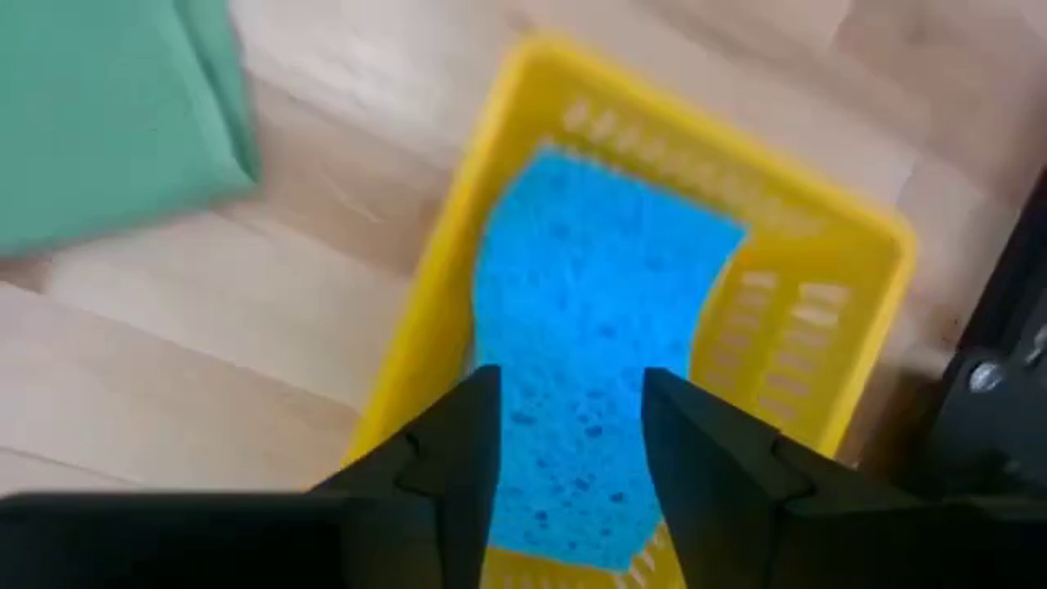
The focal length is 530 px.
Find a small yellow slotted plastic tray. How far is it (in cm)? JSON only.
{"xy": [802, 305], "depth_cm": 15.5}
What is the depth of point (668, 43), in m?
0.17
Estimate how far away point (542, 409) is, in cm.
13.1
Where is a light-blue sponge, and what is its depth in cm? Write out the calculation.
Location: (606, 252)
Edge pixels: (521, 549), (630, 179)
Size in the image = sqrt((630 - 521)**2 + (549 - 179)**2) = 386 px
Actual size ~ 10.0 cm
Distance = focal length * actual size / size in the image = 530 * 10.0 / 386 = 13.7 cm
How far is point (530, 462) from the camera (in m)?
0.13
